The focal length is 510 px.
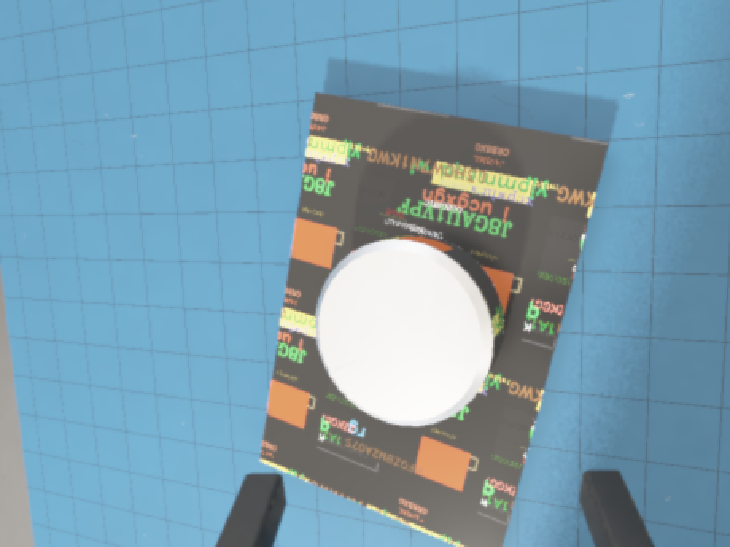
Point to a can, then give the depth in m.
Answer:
[409, 328], 0.219 m

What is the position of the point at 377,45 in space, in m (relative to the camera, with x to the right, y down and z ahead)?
(0.007, -0.116, 0.255)

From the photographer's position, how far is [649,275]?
21.4 cm

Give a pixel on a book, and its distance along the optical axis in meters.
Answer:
[468,205], 0.235 meters

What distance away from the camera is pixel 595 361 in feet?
0.754

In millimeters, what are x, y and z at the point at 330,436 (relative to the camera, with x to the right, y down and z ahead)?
(-18, 91, 287)

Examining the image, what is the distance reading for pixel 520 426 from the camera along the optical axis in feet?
0.785

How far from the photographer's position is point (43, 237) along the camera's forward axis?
38.0 cm

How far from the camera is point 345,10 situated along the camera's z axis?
0.259 m

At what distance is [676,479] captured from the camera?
22.1cm

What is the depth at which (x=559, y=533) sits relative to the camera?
0.817ft

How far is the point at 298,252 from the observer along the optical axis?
0.279m

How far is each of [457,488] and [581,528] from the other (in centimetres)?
6.4
